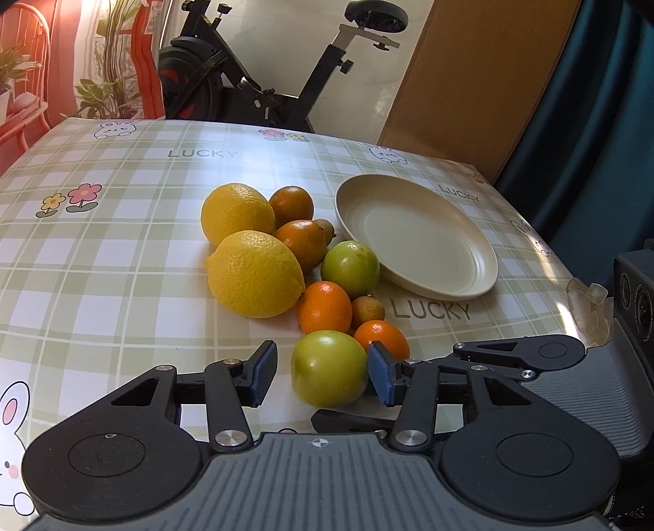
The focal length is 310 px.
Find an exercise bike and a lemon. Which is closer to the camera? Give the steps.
Exercise bike: pixel (196, 59), depth ≈ 85.7 cm
Lemon: pixel (255, 273), depth ≈ 17.5 cm
Compare the depths: 17.5 < 85.7
Closer to the camera: lemon
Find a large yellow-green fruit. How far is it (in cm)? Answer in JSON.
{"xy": [328, 360], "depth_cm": 15.3}
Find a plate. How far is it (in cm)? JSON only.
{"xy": [430, 249], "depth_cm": 31.8}
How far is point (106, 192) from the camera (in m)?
0.254
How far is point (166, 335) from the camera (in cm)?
18.0
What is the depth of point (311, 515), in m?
0.039
